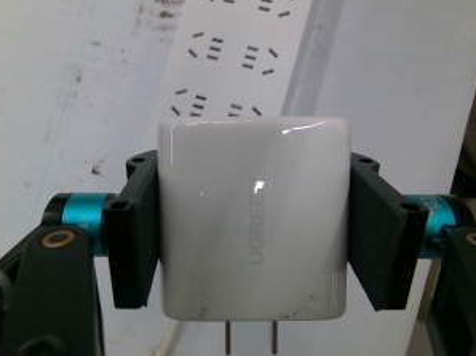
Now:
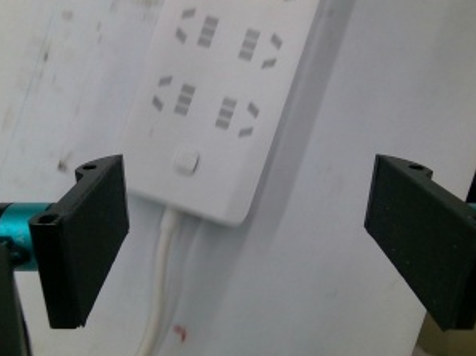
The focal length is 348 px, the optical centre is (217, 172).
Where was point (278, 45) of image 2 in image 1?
[275, 57]
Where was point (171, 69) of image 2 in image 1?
[186, 82]
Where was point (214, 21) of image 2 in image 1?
[220, 40]
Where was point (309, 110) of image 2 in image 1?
[306, 111]
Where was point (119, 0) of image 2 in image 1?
[138, 28]
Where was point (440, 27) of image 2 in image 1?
[416, 33]
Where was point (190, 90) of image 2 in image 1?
[202, 99]
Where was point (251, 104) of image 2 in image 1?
[254, 108]
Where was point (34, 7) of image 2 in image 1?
[68, 38]
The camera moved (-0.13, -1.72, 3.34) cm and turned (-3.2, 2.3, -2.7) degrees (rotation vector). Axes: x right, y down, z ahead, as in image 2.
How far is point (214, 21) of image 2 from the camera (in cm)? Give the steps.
Same point in image 1: (220, 40)
Lens distortion: small
Corrected for the turn = (220, 40) rotated by (3.2, -2.3, 2.7) degrees = (213, 17)
Shift in y = 17 - 21 = -4 px, too small to triangulate
Depth by eye ≈ 20.1 cm
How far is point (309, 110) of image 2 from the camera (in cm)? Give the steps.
Same point in image 1: (306, 111)
Lens distortion: small
Corrected for the turn = (306, 111) rotated by (3.2, -2.3, 2.7) degrees = (295, 95)
Shift in y = 95 - 110 = -15 px
Pixels from centre = 95 - 172 = -77 px
Depth = (focal length × move down - pixels from centre × move ahead) / shift = (348 × (-1.72) - (-77) × 3.34) / (-15) = (-598.56 - (-257.18)) / (-15) = -341.38 / (-15) = 22.8 cm
